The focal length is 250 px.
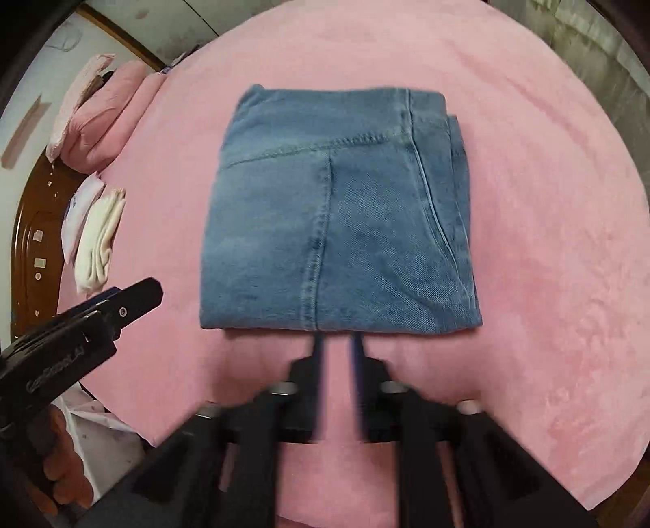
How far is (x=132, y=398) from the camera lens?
1.088 ft

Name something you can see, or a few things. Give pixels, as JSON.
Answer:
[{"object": "jeans", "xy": [339, 210]}, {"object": "pink bed", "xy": [547, 243]}]

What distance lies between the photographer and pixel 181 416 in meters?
0.280

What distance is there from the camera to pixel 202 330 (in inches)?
11.40

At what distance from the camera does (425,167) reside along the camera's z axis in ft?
0.741

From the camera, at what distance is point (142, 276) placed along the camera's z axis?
35.6 centimetres

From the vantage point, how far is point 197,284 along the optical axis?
0.989 feet

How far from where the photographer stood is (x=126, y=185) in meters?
0.472
